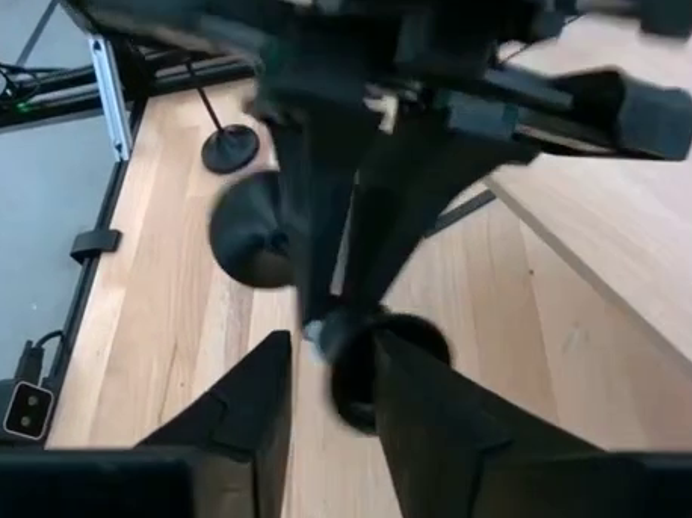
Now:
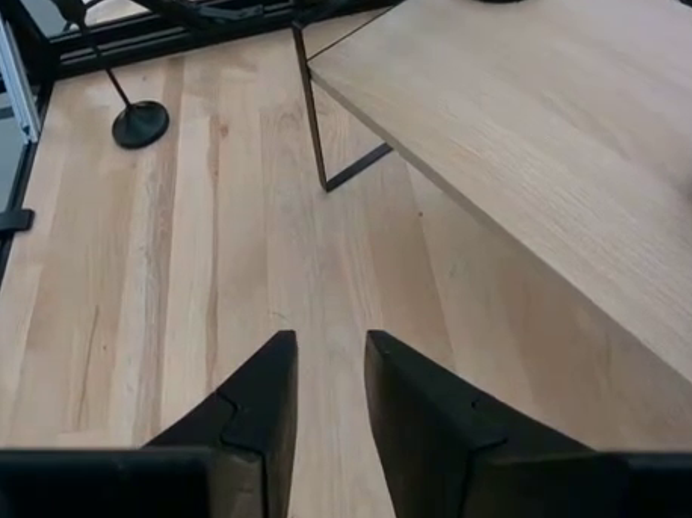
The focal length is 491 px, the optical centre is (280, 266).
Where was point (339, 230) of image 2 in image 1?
[436, 282]
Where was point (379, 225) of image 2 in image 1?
[483, 281]
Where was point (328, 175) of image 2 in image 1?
hidden
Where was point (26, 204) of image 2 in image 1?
[114, 224]
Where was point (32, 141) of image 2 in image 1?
[123, 159]
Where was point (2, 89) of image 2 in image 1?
[98, 105]
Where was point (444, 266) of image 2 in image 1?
[558, 336]
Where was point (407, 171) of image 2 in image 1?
[517, 224]
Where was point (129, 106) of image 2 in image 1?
[220, 130]
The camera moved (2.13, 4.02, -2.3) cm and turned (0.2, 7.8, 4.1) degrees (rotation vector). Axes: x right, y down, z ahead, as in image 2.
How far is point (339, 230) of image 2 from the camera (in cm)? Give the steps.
In image 1: (436, 282)
Lens distortion: small
With the camera's turn undone = (436, 282) rotated by (-0.2, -7.8, -4.1) degrees = (366, 275)
Parallax in y = 275 − 230 = 45 px
Pixels from centre = 275 − 266 = 9 px
Depth = (focal length × move down − pixels from centre × move ahead) / parallax = (491 × 4.02 − 9 × (-2.3)) / 45 = (1973.82 − (-20.7)) / 45 = 1994.52 / 45 = 44.3 cm
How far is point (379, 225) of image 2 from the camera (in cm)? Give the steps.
In image 1: (483, 281)
Lens distortion: small
With the camera's turn undone = (483, 281) rotated by (-0.2, -7.8, -4.1) degrees = (409, 270)
Parallax in y = 270 − 225 = 45 px
Pixels from centre = 270 − 266 = 4 px
Depth = (focal length × move down − pixels from centre × move ahead) / parallax = (491 × 4.02 − 4 × (-2.3)) / 45 = (1973.82 − (-9.2)) / 45 = 1983.02 / 45 = 44.1 cm
